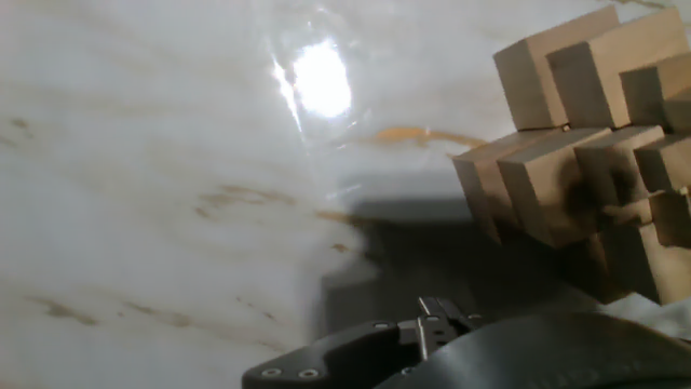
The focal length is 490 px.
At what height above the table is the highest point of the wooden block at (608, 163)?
5.5 in.
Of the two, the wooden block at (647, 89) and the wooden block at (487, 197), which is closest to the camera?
The wooden block at (647, 89).
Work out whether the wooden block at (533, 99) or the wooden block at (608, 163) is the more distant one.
The wooden block at (533, 99).
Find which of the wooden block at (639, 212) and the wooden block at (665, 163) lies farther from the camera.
The wooden block at (639, 212).
